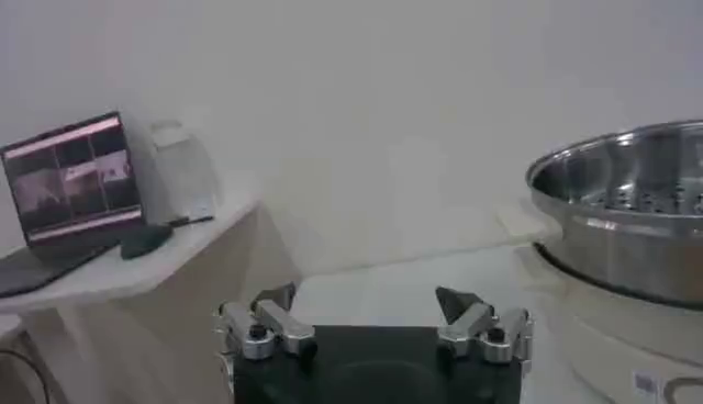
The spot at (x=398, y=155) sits twenty-eight inches from the camera.
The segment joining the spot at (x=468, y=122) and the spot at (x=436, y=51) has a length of six inches.
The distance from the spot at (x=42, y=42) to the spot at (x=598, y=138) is forty-three inches.
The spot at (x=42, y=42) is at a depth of thirty-one inches.
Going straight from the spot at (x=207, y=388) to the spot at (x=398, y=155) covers thirty-four inches.
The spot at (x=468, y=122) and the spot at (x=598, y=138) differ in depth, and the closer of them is the spot at (x=598, y=138).
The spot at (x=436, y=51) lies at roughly twenty-six inches from the camera.
